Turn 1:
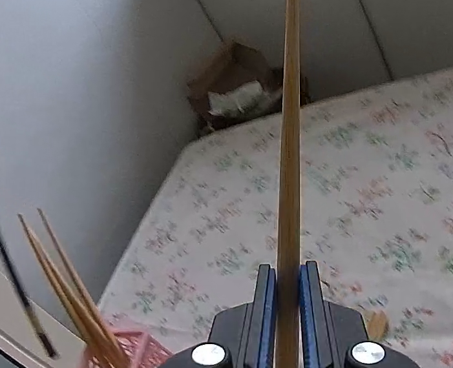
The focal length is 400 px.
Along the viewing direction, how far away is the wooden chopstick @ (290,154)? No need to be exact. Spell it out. one hundred thirty-one millimetres
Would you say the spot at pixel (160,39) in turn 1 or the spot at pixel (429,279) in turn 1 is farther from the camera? the spot at pixel (160,39) in turn 1
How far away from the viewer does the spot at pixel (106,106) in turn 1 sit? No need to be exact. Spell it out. seven hundred fifty-three millimetres
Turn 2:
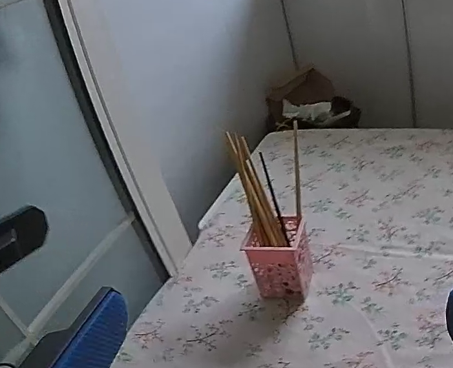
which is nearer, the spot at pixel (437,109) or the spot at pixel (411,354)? the spot at pixel (411,354)
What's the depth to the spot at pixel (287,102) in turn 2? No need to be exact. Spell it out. one thousand one hundred eighty-one millimetres
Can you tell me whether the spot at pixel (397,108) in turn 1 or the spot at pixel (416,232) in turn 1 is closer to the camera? the spot at pixel (416,232) in turn 1
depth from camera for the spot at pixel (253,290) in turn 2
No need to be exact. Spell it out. five hundred eighty-six millimetres
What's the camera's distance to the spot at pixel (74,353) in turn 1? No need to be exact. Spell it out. four hundred eighty-nine millimetres
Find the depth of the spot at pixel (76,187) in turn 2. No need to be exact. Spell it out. five hundred forty-one millimetres
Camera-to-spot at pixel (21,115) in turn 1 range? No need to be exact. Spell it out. six hundred four millimetres
